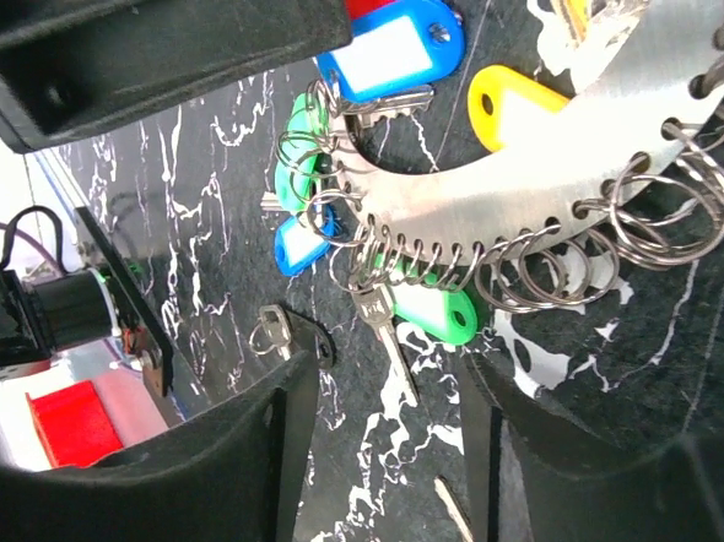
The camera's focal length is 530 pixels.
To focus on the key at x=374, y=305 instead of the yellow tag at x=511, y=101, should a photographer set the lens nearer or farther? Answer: farther
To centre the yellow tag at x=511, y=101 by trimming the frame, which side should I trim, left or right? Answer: left
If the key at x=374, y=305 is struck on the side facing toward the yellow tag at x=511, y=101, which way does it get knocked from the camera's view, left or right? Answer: left
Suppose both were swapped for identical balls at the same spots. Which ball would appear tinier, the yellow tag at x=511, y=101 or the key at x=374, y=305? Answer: the key
